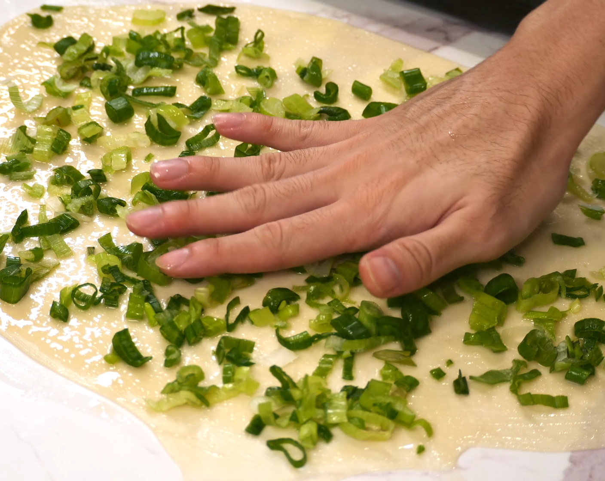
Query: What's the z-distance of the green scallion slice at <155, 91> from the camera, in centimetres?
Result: Approximately 38.1 centimetres.
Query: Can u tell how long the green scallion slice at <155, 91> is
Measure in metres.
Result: Approximately 0.019 metres.
